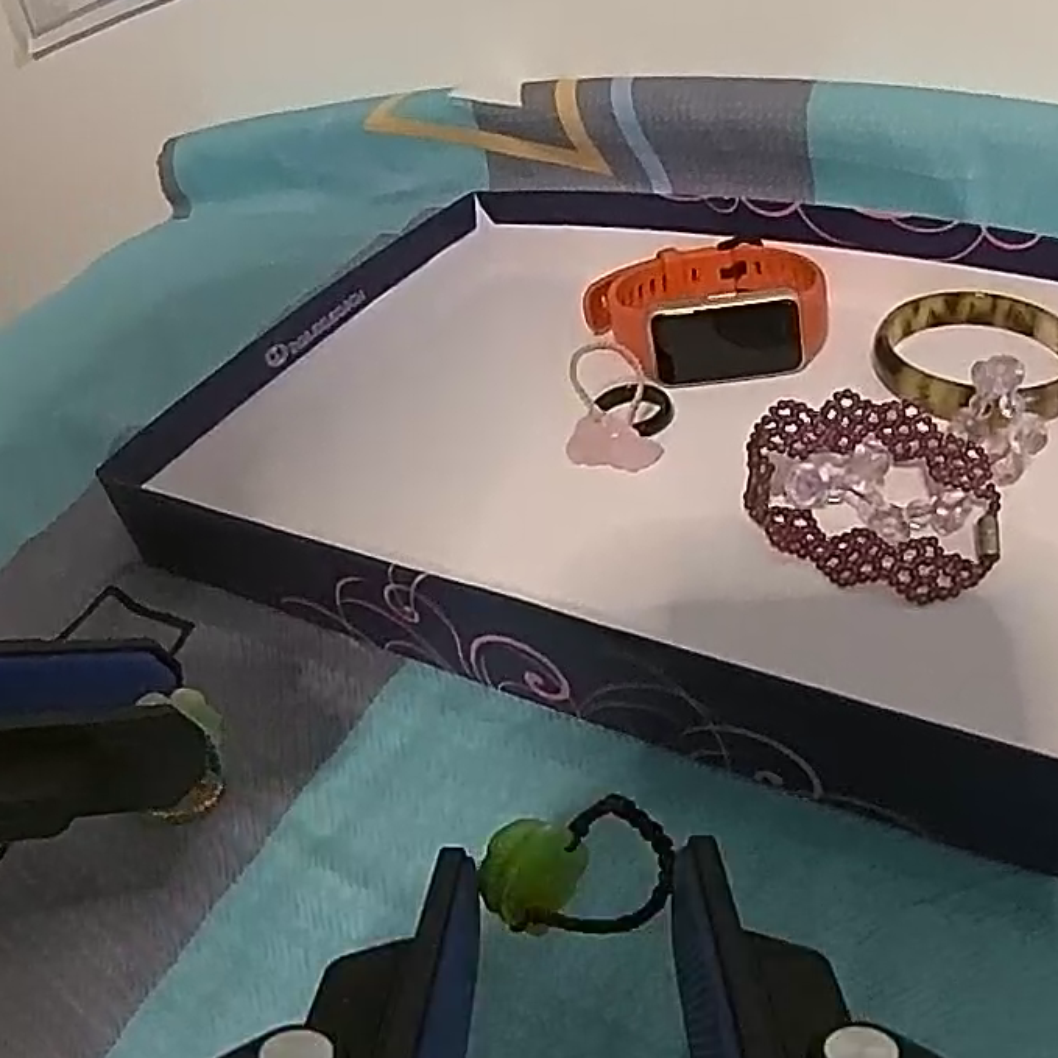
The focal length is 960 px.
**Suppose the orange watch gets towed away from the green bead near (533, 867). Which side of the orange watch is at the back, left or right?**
Left.

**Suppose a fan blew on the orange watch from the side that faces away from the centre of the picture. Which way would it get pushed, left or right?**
Left.

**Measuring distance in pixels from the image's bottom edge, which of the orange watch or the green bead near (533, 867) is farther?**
The orange watch.

